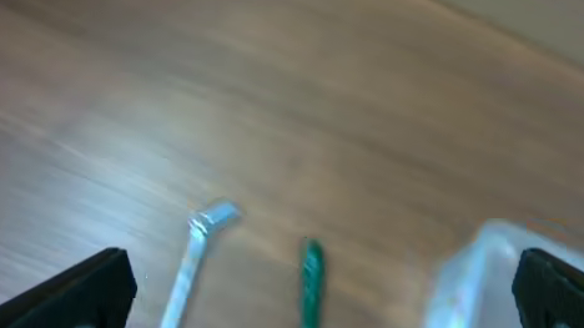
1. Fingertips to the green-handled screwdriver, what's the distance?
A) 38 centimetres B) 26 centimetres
B) 26 centimetres
